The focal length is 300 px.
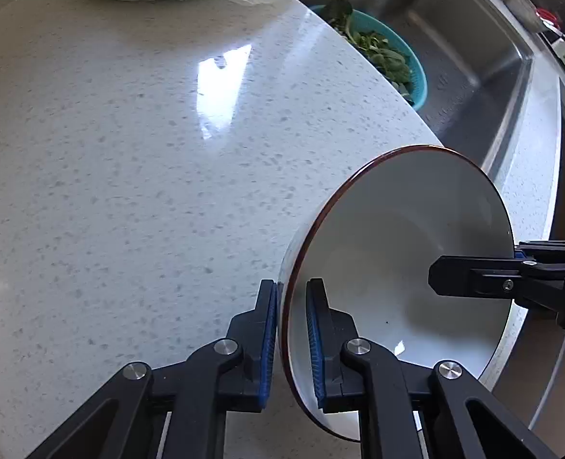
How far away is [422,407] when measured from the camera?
6.2cm

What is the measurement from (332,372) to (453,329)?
0.392 ft

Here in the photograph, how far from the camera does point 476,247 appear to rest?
15.1cm

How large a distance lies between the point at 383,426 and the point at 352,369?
0.88 inches

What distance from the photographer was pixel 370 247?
14.7 centimetres

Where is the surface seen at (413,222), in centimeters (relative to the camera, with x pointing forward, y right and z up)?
(15.0, 7.1, 0.3)

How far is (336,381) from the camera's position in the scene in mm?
67

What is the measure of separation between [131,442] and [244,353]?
40mm

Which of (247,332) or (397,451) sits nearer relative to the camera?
(397,451)

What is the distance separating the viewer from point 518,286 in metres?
0.105

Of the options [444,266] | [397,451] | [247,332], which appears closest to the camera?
[397,451]

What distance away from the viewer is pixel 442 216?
150 mm

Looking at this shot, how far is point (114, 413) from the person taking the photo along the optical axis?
52mm

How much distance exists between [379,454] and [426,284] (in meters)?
0.130

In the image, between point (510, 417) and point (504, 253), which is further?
point (504, 253)

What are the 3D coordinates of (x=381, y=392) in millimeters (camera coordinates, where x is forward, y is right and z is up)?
(57, 22, -37)

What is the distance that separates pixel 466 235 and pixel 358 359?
0.125 meters

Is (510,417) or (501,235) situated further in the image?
(501,235)

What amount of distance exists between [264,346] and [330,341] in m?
0.019

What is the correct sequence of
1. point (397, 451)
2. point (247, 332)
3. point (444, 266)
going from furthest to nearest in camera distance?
1. point (444, 266)
2. point (247, 332)
3. point (397, 451)

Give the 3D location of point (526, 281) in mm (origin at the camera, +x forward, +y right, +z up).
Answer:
(100, 111, -25)

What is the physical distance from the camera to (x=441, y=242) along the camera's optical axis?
0.502 feet

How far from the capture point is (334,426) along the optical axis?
0.103 m
